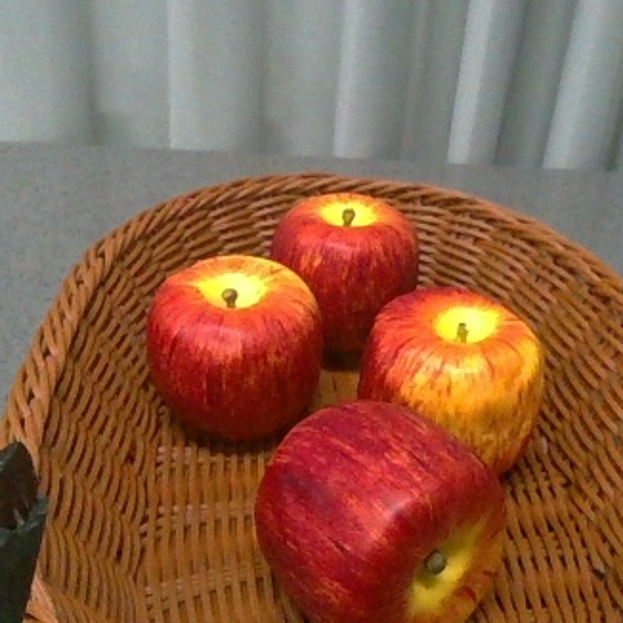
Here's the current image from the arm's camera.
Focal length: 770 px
Looking through the camera, the tipped-over apple at (379,522) is about 19.7cm away.
The real width of the tipped-over apple at (379,522) is roughly 7.5cm.
